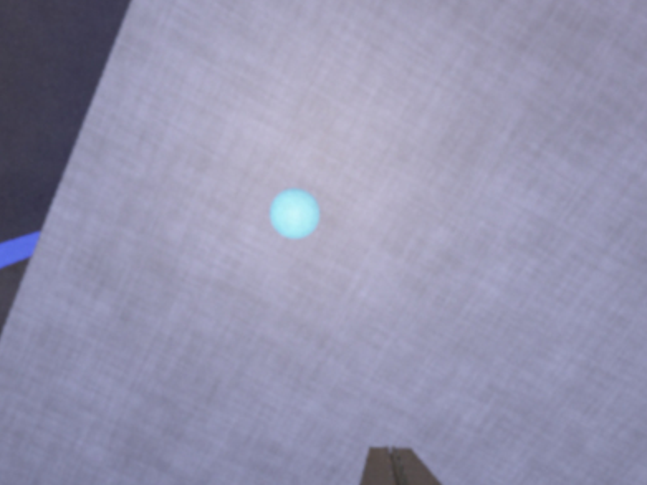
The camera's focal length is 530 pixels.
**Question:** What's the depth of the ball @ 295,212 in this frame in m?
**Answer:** Around 0.406 meters

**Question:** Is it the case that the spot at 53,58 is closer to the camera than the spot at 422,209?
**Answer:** No

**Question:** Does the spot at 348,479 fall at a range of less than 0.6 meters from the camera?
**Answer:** Yes

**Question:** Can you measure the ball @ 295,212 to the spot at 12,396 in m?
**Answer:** Around 0.324 meters

